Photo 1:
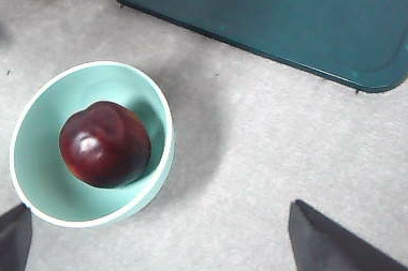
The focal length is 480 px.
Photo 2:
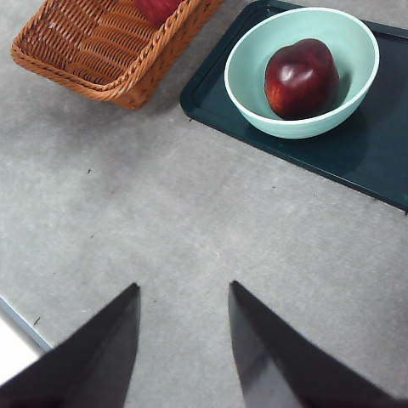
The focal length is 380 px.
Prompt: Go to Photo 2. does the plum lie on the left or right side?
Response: Right

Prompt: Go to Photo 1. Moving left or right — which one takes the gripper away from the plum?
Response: Right

